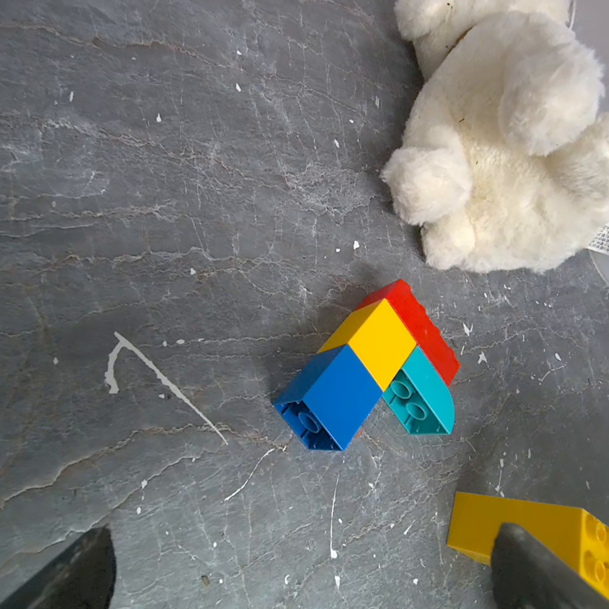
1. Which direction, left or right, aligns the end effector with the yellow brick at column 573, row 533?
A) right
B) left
A
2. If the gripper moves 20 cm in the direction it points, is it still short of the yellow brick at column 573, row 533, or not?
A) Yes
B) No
B
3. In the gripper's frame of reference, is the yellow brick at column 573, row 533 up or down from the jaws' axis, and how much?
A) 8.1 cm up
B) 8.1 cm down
B
